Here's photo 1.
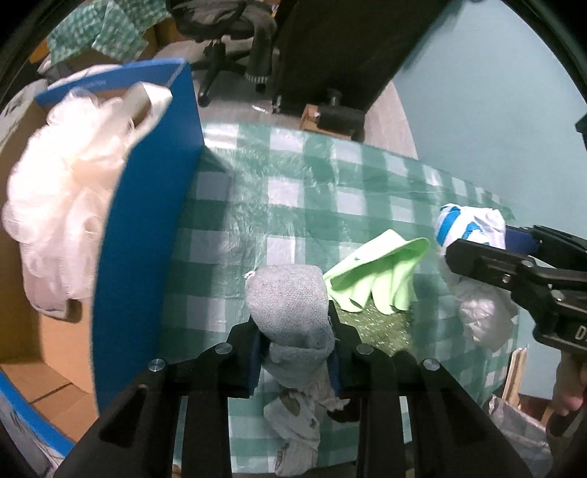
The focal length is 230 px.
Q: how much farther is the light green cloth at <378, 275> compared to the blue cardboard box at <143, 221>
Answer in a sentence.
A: It's 0.084 meters farther away.
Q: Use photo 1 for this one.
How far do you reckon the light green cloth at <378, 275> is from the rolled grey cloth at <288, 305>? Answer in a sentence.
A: I get 0.136 meters.
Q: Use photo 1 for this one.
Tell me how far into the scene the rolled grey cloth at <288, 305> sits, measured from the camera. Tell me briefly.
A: Roughly 0.091 meters.
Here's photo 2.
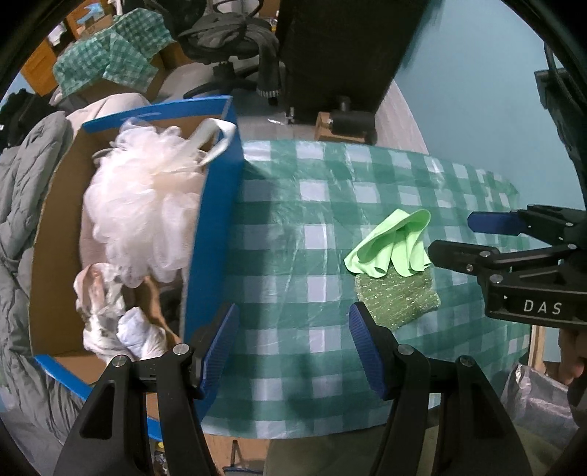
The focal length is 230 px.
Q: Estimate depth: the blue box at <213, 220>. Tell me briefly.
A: 0.180 meters or so.
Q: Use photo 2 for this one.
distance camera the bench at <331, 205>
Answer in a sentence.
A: The bench at <331, 205> sits about 0.267 meters away.
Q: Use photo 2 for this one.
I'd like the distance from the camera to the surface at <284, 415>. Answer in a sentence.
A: Its depth is about 0.208 meters.
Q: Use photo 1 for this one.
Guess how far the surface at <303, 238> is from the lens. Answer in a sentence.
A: The camera is 0.208 meters from the surface at <303, 238>.
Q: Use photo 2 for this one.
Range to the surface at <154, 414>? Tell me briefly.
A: Somewhere near 0.140 meters.
